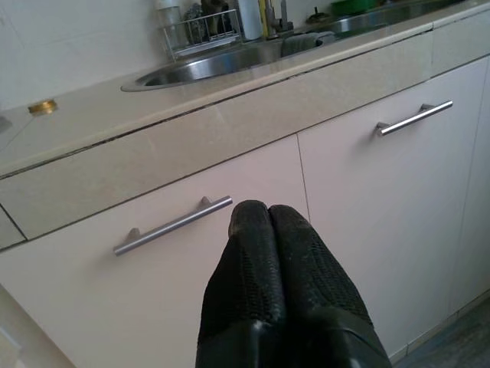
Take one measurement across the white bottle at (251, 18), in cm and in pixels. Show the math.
Actual span ≈ 5.5 cm
Edge pixels: (242, 20), (261, 17)
Apparent span = sqrt((261 - 242)^2 + (20 - 17)^2) = 19 px
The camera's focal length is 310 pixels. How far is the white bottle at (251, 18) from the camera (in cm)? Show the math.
Depth = focal length * actual span / apparent span = 310 * 5.5 / 19 = 89.7 cm
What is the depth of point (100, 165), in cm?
32.1
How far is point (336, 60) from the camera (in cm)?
39.3
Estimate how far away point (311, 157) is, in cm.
44.3
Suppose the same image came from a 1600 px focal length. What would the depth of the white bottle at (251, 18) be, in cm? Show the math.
Depth = focal length * actual span / apparent span = 1600 * 5.5 / 19 = 463.2 cm
